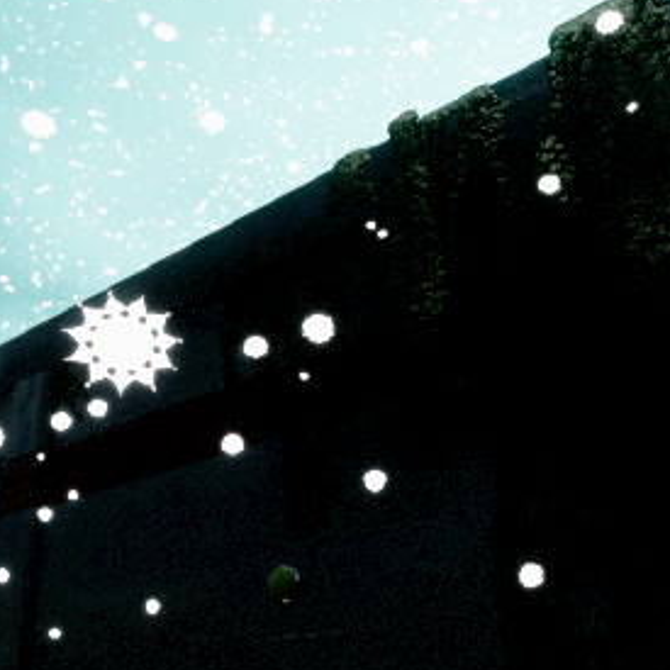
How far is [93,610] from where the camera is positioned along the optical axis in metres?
11.4

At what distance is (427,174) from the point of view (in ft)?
31.3

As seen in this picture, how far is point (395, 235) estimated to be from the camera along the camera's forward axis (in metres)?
9.55

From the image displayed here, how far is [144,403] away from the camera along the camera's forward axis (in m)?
12.2

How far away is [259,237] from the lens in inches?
447

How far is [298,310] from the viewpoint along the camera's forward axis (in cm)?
1049

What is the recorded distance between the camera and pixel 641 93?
26.2 feet

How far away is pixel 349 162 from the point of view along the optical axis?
10.6 m

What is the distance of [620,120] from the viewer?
8.07 meters
